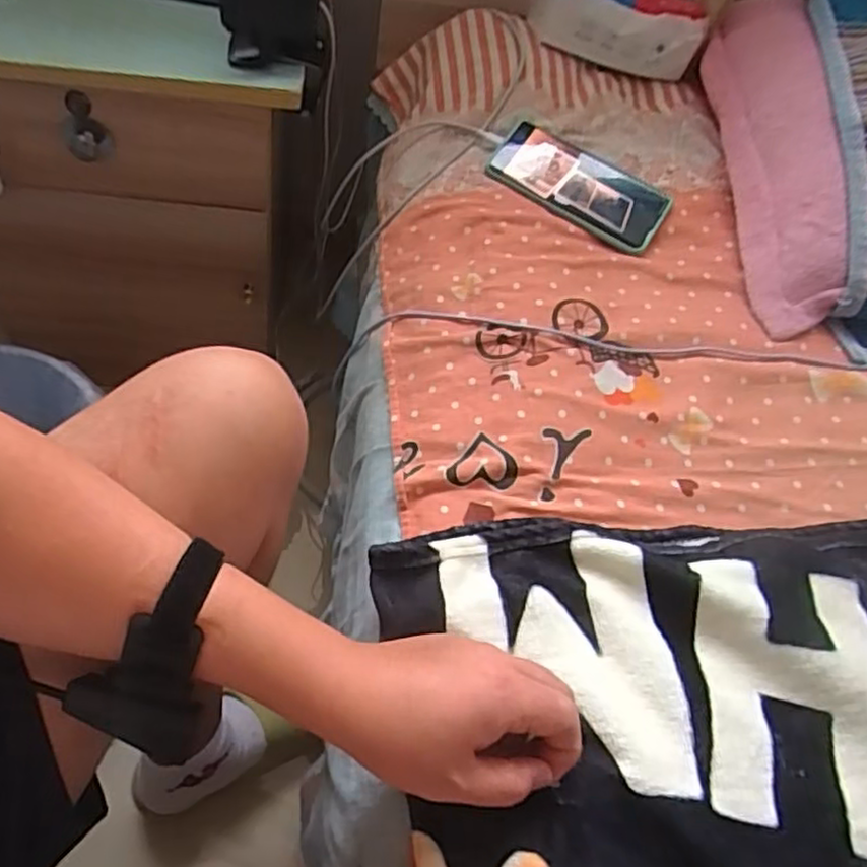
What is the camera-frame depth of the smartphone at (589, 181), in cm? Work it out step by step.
Edge pixels: (500, 145), (659, 229)
Physical span parallel to the image plane ≈ 17.2 cm
Span in the image = sqrt((659 - 500)^2 + (229 - 145)^2) = 180 px
Focal length ≈ 700 px
Depth = focal length * physical span / span in the image = 700 * 17.2 / 180 = 66.9 cm
